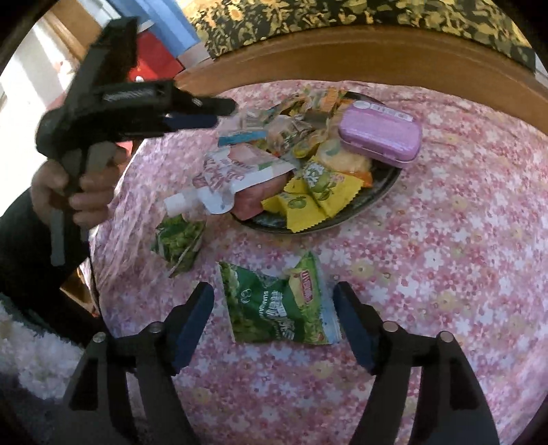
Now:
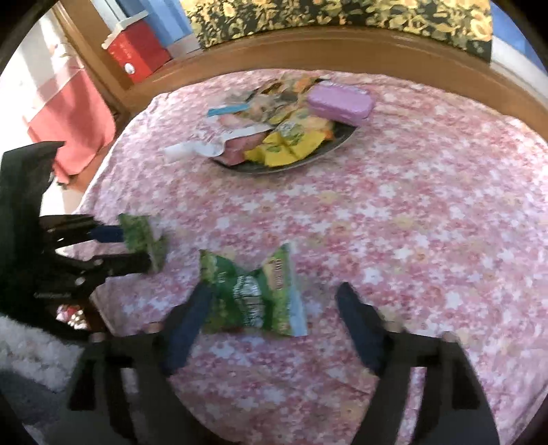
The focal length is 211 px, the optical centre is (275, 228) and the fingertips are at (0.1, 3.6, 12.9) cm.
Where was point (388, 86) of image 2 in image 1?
[432, 103]
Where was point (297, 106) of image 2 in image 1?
[326, 136]
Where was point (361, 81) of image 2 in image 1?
[400, 96]
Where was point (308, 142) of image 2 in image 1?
[341, 194]
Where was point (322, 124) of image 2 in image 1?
[358, 163]
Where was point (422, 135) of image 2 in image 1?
[474, 172]
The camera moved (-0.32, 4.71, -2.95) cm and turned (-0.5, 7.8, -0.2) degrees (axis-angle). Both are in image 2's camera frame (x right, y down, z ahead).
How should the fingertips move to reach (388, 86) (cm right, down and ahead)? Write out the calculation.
Same point in image 1: (432, 103)
Lens distortion: too large to triangulate
Depth by eye ≈ 17.5 cm
Right of the camera ≈ 13.0 cm
Down from the camera ≈ -16.4 cm
From the fingertips = (right, down, depth) - fingertips = (13.0, -16.4, 17.5) - (0.1, 3.6, 12.9) = (12.9, -20.0, 4.6) cm
Would closing now pinch that exact spot? no
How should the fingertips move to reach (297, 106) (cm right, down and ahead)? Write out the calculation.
Same point in image 1: (326, 136)
Lens distortion: too large to triangulate
Depth by eye ≈ 18.1 cm
Right of the camera ≈ 2.2 cm
Down from the camera ≈ -12.0 cm
From the fingertips = (right, down, depth) - fingertips = (2.2, -12.0, 18.1) - (0.1, 3.6, 12.9) = (2.1, -15.6, 5.2) cm
Would closing now pinch that exact spot? no
